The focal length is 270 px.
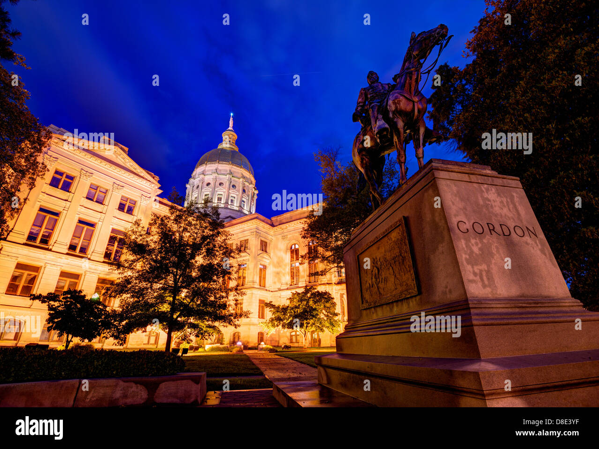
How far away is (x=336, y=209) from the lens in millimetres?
16413

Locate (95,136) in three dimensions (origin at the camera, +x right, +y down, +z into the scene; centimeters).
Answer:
(-2515, -1078, 3260)

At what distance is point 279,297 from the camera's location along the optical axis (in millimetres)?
41375

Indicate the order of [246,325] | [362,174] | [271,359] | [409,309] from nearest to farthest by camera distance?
1. [409,309]
2. [362,174]
3. [271,359]
4. [246,325]

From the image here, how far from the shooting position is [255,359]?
1897 cm

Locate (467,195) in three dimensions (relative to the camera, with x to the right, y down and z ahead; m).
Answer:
(2.00, -0.35, 3.21)

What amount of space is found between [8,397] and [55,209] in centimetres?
2951

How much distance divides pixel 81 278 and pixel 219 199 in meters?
36.6

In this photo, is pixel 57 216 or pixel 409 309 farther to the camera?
pixel 57 216

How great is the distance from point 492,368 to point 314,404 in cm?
210

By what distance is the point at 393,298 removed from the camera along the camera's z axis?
377 cm

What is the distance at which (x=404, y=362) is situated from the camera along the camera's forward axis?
8.82ft

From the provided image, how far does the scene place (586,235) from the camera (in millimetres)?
6793

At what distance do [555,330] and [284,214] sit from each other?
46.0m

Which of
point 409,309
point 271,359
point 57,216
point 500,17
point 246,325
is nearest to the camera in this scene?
point 409,309

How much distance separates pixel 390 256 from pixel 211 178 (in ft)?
205

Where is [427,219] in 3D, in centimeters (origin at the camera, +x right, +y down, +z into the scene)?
(157, -6, 329)

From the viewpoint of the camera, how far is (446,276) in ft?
9.48

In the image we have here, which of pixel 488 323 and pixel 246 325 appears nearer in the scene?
pixel 488 323

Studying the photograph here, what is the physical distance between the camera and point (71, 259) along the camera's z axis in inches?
1003

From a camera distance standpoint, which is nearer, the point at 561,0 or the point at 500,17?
the point at 561,0

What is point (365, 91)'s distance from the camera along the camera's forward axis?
597cm

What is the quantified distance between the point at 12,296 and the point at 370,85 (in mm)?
30826
